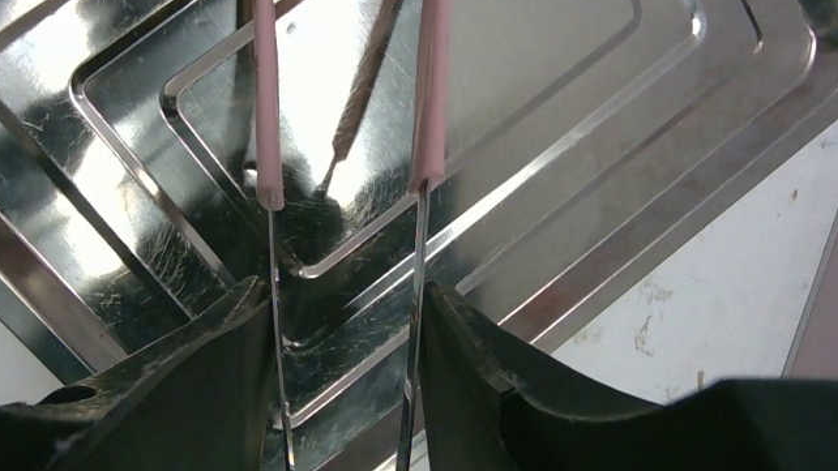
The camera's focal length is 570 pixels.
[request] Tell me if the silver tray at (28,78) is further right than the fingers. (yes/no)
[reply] no
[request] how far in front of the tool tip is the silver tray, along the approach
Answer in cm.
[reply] 7.7
